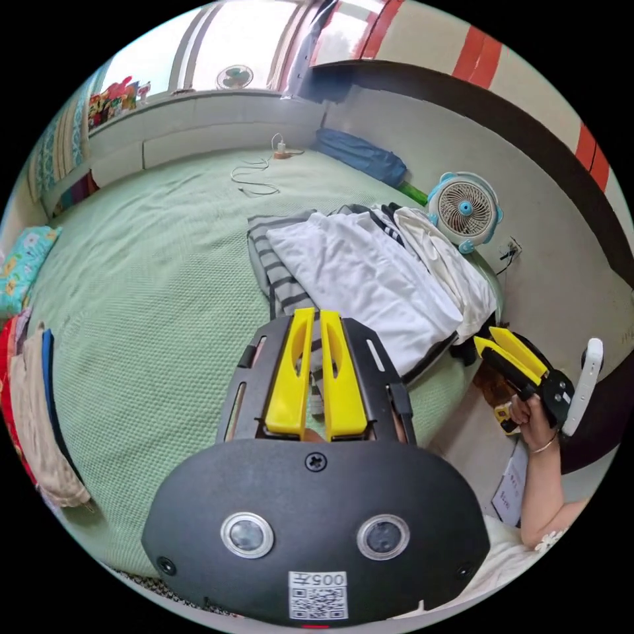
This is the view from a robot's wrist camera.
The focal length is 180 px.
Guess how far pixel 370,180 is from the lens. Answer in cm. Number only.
97.6
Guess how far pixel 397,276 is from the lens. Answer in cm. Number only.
34.6
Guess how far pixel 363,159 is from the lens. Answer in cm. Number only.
104.7
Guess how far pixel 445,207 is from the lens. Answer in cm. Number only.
64.4
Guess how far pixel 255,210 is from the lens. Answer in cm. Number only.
50.8
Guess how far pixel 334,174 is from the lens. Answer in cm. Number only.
89.4
